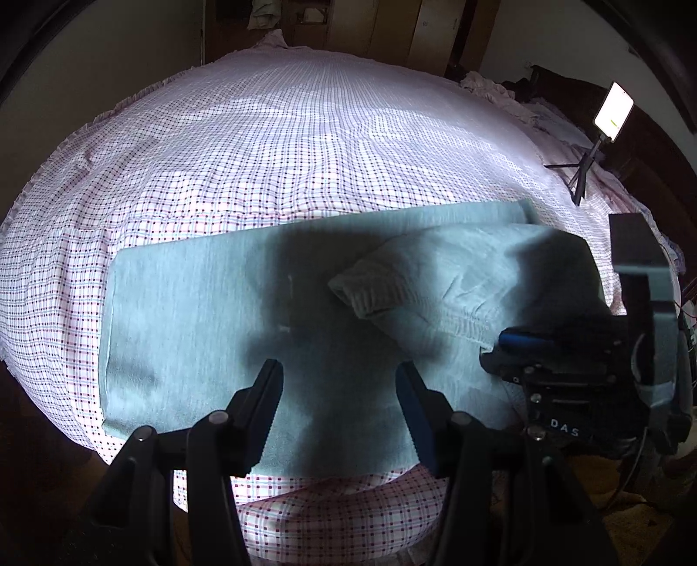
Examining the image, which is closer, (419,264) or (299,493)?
(299,493)

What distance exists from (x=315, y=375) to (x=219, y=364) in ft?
0.190

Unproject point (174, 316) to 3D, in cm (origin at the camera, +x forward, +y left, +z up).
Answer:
(14.7, 10.3, -1.1)

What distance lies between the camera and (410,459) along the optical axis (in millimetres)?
143

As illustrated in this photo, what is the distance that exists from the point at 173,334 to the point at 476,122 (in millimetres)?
669

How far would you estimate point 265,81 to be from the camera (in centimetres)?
36.1

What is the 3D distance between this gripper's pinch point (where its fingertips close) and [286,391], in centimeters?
3.8

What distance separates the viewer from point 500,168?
318 millimetres

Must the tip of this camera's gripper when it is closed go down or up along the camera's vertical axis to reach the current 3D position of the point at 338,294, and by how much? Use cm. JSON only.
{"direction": "up", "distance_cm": 3.7}

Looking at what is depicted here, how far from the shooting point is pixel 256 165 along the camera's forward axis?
20.9 cm

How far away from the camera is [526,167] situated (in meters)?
0.362

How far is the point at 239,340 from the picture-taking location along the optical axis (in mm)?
150

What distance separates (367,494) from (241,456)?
11.0 centimetres

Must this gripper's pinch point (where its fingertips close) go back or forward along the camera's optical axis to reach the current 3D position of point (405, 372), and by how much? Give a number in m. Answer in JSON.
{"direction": "back", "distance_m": 0.028}

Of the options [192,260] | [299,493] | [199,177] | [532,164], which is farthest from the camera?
[532,164]

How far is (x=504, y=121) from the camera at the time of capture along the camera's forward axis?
0.599m

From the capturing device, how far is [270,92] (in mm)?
322

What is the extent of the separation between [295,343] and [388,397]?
0.216 ft

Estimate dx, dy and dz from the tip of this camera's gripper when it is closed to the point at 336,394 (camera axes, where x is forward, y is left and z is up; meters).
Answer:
(0.019, 0.000, -0.021)

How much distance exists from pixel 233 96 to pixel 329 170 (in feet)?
0.873

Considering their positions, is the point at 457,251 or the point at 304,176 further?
the point at 304,176

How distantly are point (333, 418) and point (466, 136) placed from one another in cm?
45.6

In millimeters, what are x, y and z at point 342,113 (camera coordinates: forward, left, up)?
(309, -8, 257)

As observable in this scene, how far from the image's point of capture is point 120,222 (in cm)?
16.2

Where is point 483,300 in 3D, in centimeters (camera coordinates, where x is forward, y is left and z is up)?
(17.6, -10.8, -0.1)

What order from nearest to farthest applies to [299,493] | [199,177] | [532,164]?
[299,493], [199,177], [532,164]

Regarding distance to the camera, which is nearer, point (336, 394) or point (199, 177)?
point (336, 394)
